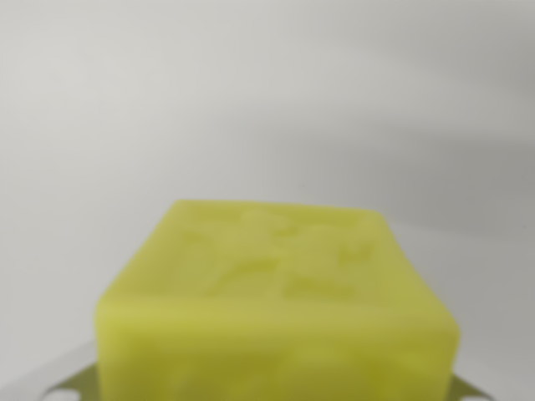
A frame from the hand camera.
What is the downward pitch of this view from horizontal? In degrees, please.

73

